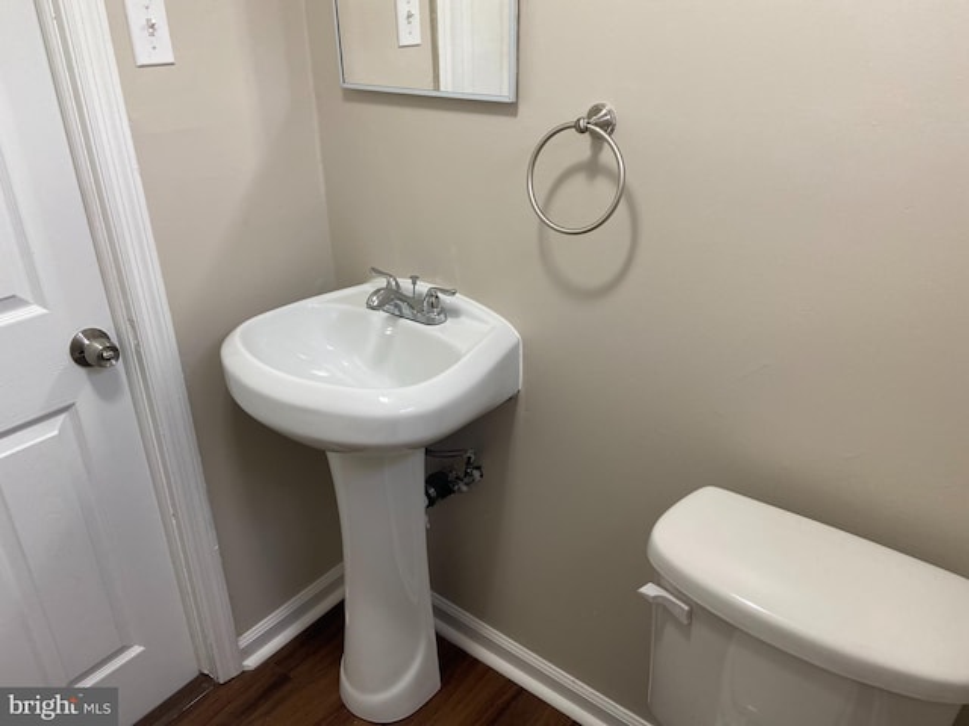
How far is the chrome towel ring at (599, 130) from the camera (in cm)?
104.7
